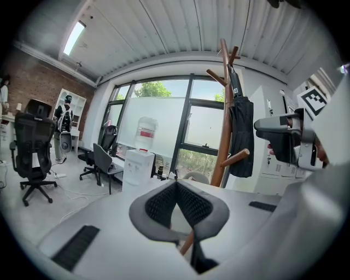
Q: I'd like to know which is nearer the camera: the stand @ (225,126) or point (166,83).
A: The stand @ (225,126)
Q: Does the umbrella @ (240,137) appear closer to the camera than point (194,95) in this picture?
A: Yep
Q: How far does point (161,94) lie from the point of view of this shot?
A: 1.68 metres
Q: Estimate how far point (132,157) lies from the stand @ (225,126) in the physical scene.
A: 1.02 metres
